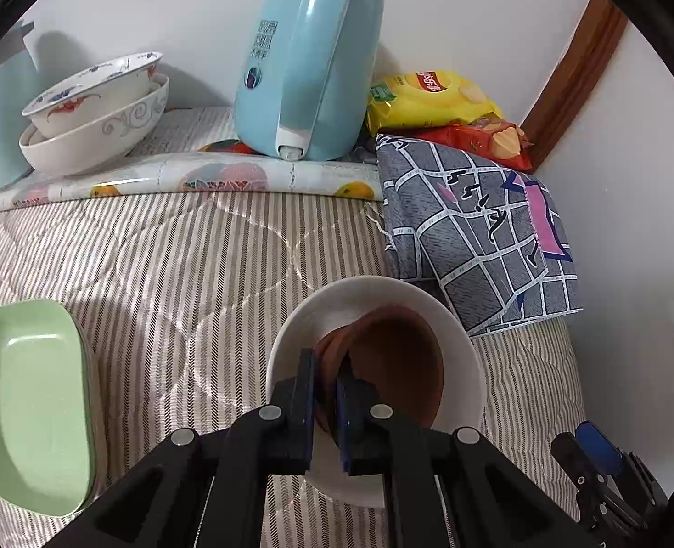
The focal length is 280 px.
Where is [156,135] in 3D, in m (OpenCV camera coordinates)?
(-0.219, -0.176, 0.266)

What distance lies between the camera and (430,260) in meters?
0.207

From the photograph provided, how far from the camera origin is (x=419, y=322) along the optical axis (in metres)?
0.124

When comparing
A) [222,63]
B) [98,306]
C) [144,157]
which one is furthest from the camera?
[222,63]

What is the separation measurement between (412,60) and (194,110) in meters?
0.319

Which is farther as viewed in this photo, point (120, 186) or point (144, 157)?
point (144, 157)

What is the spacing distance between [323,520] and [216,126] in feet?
1.330

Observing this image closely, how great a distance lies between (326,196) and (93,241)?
226 mm

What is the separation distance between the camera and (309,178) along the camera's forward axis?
0.792 ft

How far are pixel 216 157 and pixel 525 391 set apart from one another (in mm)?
370

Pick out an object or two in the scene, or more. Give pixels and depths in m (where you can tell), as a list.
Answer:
- yellow snack bag [427, 99]: 0.281 m
- flowered sheet [216, 177]: 0.220 m
- pale blue kettle [308, 72]: 0.152 m
- white bowl [460, 338]: 0.155 m
- brown bowl [395, 366]: 0.133 m
- folded grey checked cloth [477, 237]

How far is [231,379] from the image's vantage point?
0.163 metres

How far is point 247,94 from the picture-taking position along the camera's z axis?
22.5 cm

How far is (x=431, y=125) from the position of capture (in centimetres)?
29.7

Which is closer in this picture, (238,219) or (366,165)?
(238,219)

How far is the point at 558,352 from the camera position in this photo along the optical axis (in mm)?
256

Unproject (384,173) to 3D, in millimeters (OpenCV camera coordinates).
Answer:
(43, -89, 237)

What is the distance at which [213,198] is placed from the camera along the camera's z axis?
0.769 feet
